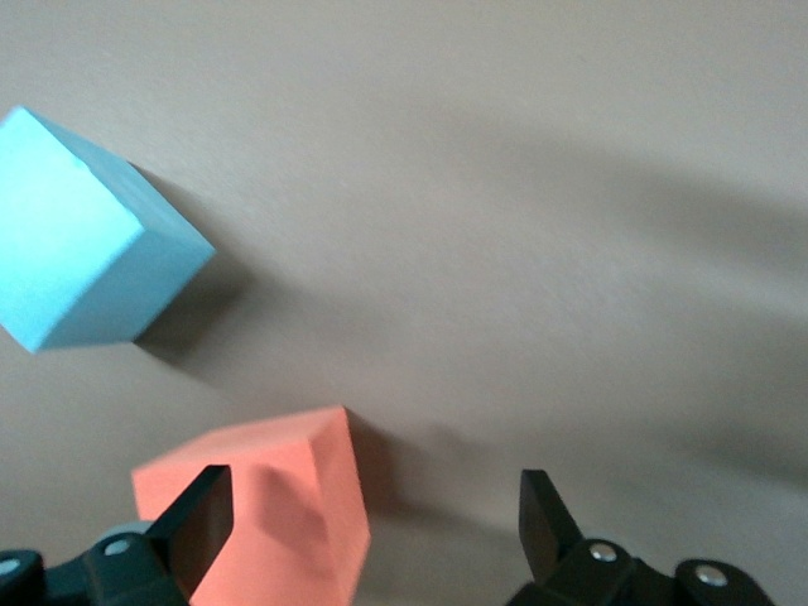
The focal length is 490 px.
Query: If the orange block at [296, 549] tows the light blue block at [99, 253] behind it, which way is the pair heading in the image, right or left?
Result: right
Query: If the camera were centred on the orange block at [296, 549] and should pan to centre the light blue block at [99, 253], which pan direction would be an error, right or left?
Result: right
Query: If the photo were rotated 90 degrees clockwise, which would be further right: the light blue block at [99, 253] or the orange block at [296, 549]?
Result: the light blue block
